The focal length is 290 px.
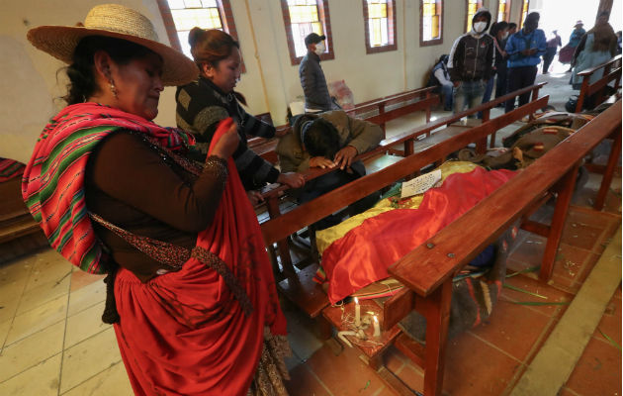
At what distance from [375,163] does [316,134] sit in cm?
166

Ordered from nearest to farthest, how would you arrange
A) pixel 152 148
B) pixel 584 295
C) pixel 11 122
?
pixel 152 148 → pixel 584 295 → pixel 11 122

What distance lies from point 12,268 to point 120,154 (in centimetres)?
397

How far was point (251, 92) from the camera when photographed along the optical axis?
547 centimetres

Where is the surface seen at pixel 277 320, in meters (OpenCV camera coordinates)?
(-0.14, 0.50, 1.19)

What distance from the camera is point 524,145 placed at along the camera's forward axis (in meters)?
2.40

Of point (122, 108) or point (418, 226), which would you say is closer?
point (122, 108)

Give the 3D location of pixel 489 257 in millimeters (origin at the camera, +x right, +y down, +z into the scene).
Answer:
(883, 298, 1437)

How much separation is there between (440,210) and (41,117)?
4.89m

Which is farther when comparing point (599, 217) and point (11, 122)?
point (11, 122)

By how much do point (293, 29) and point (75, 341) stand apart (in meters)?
5.85

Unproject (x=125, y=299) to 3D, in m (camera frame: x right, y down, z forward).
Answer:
(-0.59, 0.32, 0.91)

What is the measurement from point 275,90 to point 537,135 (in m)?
4.50

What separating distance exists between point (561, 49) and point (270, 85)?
1173 cm

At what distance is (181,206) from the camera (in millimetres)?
723

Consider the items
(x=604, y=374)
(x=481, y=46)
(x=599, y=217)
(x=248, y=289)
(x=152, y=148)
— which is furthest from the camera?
(x=481, y=46)

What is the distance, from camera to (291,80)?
5.89 meters

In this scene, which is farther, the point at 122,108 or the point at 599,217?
the point at 599,217

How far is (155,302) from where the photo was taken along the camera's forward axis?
0.88 metres

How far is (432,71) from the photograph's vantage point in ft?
27.3

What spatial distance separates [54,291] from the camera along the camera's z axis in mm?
2703

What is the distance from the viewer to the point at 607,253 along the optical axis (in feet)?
6.45

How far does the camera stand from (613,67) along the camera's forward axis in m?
5.72
